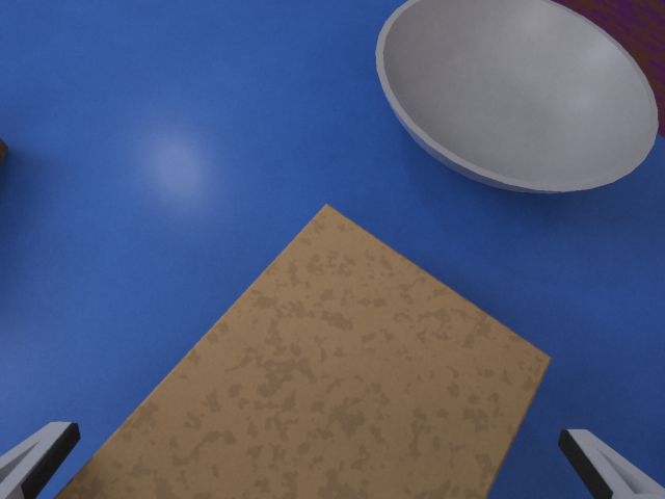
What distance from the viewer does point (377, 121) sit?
0.616ft

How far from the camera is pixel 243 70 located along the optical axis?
0.636ft

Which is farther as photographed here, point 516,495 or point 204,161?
point 204,161

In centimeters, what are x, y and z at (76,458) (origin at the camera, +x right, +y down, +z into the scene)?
(-7.3, 6.0, 11.8)

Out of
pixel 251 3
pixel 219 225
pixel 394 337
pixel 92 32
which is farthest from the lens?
pixel 251 3

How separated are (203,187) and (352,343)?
94 millimetres

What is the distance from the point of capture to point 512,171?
17.7 cm

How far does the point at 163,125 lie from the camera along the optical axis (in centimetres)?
17.5

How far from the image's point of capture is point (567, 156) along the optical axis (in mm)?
179

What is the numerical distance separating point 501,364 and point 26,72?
0.218 meters

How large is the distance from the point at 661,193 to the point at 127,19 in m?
0.261

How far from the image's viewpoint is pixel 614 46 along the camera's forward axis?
0.183 meters

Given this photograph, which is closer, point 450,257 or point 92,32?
point 450,257

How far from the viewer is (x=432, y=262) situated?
0.519ft

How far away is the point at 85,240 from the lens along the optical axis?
14.8 centimetres

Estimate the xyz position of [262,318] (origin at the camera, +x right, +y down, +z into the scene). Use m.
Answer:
(-0.018, 0.018, 0.105)

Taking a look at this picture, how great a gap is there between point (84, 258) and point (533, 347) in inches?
5.73

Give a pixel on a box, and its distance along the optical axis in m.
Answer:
(329,389), 0.099 m

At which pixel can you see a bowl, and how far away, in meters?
[516, 93], 0.199 meters
